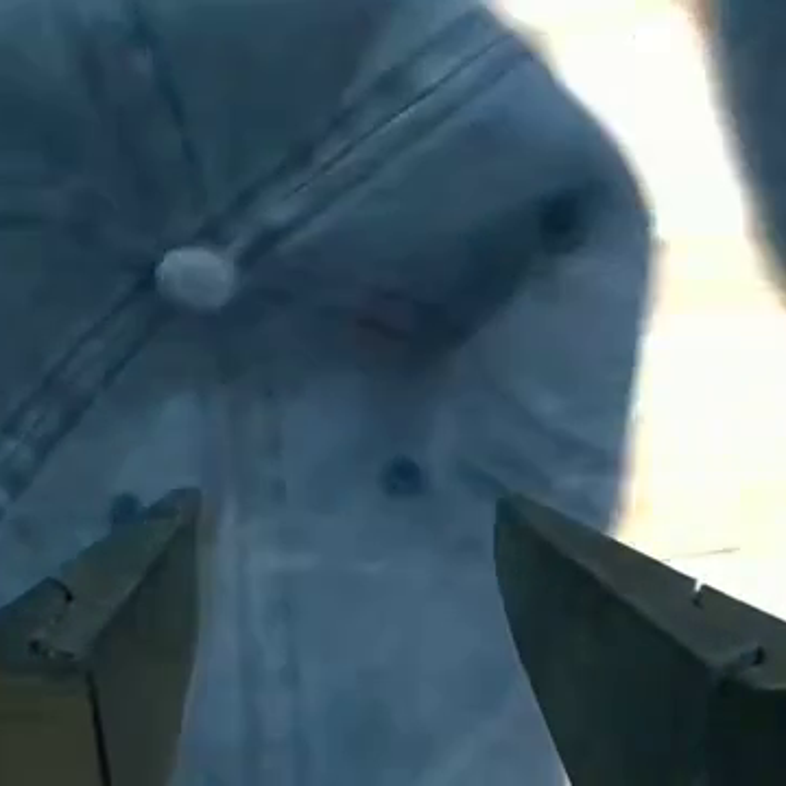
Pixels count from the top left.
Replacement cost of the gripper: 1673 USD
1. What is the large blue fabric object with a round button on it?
It is a blue baseball-style cap.
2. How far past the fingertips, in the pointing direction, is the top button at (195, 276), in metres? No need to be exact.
0.05 metres
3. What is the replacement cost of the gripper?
The replacement cost of the gripper is 1673 USD.
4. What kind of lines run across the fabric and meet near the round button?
Stitched seams
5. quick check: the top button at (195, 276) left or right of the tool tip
Left
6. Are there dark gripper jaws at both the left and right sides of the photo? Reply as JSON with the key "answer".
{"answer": "yes"}
